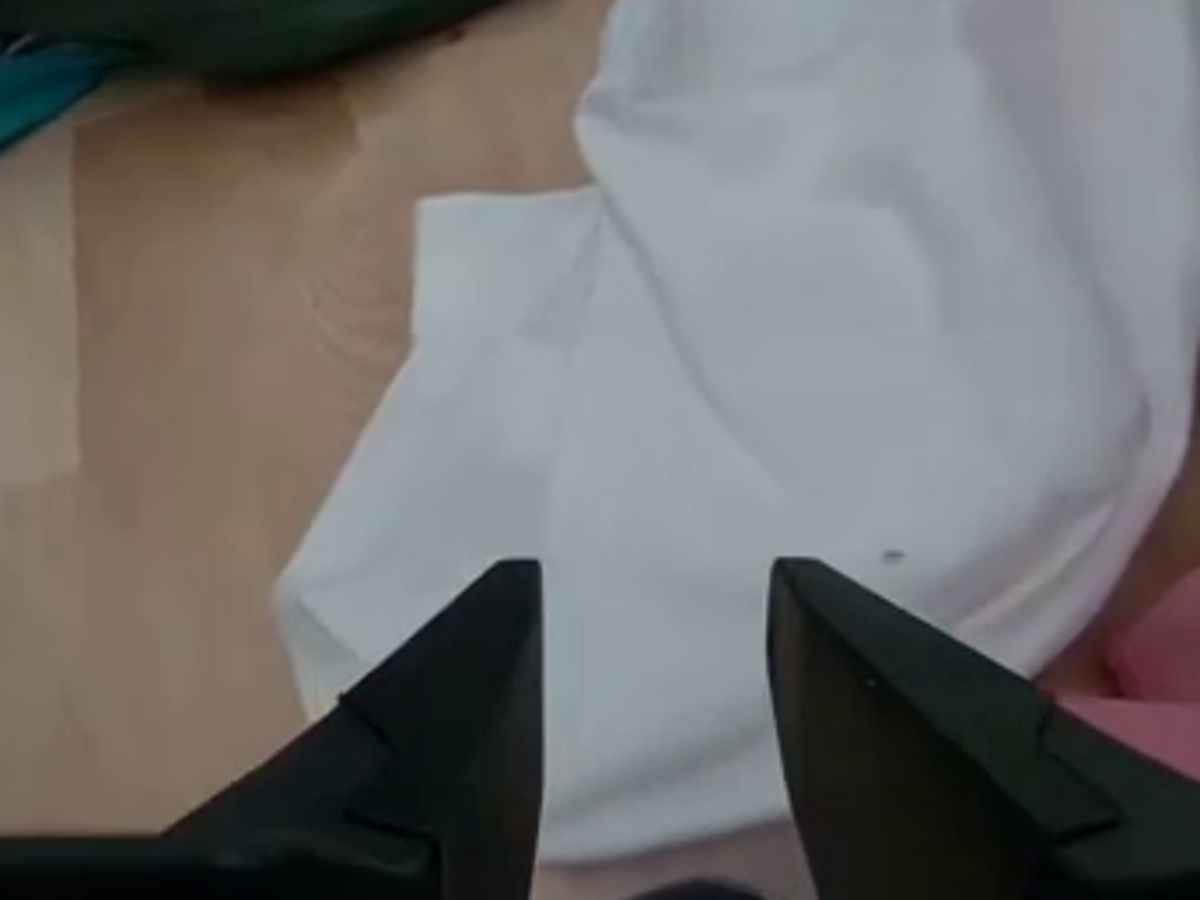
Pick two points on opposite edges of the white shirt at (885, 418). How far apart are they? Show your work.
True size: about 14.1 cm
Edges: (574, 117), (1089, 615)
Size in the image = sqrt((1089 - 574)^2 + (615 - 117)^2) = 716 px
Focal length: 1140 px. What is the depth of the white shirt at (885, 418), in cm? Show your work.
Depth = focal length * true size / size in the image = 1140 * 14.1 / 716 = 22.4 cm
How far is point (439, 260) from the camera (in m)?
0.273
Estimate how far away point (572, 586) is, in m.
0.207
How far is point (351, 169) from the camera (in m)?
0.330
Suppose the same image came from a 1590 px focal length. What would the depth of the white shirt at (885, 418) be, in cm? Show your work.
Depth = focal length * true size / size in the image = 1590 * 14.1 / 716 = 31.3 cm
